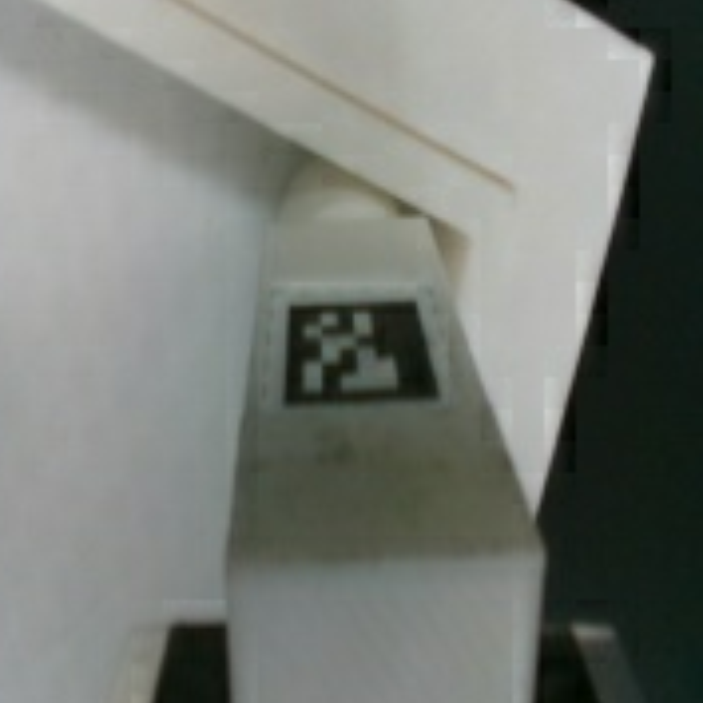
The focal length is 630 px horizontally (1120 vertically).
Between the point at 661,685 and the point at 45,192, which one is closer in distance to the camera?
the point at 45,192

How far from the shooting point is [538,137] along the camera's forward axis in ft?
0.407

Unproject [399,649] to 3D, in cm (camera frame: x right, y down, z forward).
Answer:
(0.5, 1.7, 6.2)

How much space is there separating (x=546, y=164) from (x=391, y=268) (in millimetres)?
44

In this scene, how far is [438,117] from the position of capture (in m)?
0.121

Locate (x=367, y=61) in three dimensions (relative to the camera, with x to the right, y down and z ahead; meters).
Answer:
(0.003, -0.031, 0.118)

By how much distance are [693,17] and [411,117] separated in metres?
0.077

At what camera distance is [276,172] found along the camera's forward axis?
147 mm

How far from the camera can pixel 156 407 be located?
0.156 metres

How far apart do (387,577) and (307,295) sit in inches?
1.51

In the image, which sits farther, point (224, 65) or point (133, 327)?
point (133, 327)

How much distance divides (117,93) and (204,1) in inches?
1.48

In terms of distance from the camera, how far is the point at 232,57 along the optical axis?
115 mm

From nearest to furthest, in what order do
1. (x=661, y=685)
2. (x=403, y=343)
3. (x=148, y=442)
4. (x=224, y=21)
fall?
(x=403, y=343), (x=224, y=21), (x=148, y=442), (x=661, y=685)

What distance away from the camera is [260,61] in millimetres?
115

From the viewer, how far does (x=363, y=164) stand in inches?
4.76

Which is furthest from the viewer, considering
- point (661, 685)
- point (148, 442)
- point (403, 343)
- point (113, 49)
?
point (661, 685)

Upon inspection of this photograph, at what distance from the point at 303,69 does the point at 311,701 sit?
0.074 meters

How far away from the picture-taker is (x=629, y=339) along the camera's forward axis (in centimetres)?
16.5

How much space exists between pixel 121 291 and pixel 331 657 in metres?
0.105

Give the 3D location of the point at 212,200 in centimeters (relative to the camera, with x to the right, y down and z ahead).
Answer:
(-3.3, -2.0, 14.7)

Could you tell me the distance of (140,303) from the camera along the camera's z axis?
0.150m
